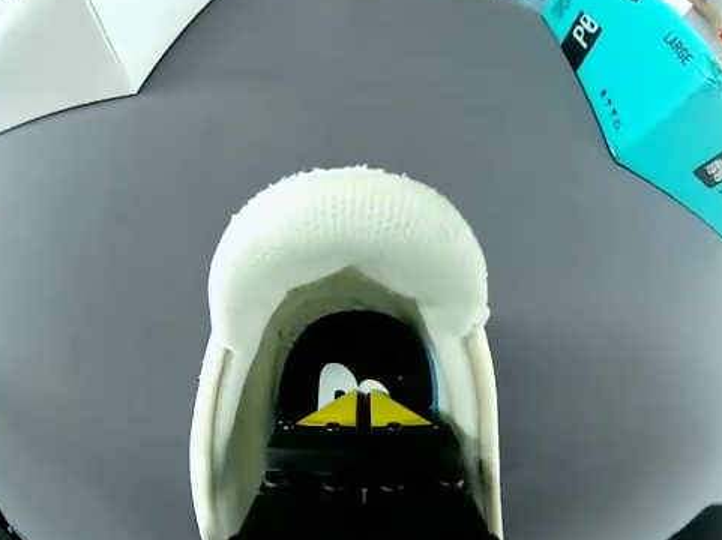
pixel 212,93 depth (from camera)	17.8 centimetres.
farthest of pixel 195,287 and pixel 578,60	Pixel 578,60.
spatial distance pixel 146,483 to pixel 212,93	24.9 centimetres.
pixel 146,483 observed depth	11.2 centimetres.
pixel 613,171 z distance from camera	20.3 centimetres.
